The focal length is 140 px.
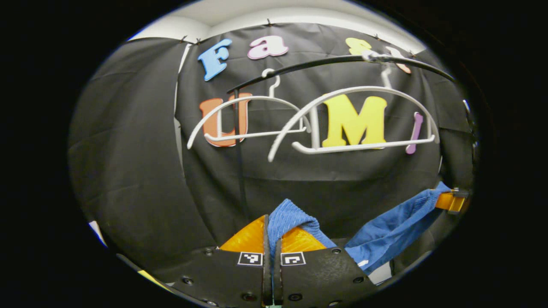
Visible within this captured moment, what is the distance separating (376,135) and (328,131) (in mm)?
234

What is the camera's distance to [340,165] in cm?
54.0

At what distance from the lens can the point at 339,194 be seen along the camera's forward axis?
567 millimetres

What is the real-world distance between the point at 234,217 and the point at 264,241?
0.78 m

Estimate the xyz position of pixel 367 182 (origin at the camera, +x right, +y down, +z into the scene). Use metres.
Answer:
(0.446, 0.141, 0.530)

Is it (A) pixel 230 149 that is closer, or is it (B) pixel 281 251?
(B) pixel 281 251

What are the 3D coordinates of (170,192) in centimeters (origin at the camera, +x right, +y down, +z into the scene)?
(-55.4, 21.7, 56.3)

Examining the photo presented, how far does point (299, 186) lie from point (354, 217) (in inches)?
16.44

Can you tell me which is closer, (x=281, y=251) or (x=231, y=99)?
(x=281, y=251)

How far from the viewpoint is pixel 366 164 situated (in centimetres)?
51.3

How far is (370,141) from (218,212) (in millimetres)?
927

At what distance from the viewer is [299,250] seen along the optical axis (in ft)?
0.24

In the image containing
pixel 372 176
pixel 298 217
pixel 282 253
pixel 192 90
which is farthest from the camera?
pixel 192 90

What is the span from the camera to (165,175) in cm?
54.8

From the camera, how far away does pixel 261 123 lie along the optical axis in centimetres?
59.1

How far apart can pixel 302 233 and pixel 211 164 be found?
0.66m

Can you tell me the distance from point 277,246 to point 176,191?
0.76 meters

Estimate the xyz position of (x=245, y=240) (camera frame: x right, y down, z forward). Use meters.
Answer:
(-0.022, 0.073, 0.085)

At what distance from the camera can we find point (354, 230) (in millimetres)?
630

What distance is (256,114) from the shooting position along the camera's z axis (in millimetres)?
584

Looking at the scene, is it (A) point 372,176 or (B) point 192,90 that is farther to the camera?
(B) point 192,90

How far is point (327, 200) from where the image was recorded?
1.917ft

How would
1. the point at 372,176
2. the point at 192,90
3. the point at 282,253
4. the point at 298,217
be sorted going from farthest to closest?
the point at 192,90 > the point at 372,176 > the point at 298,217 > the point at 282,253
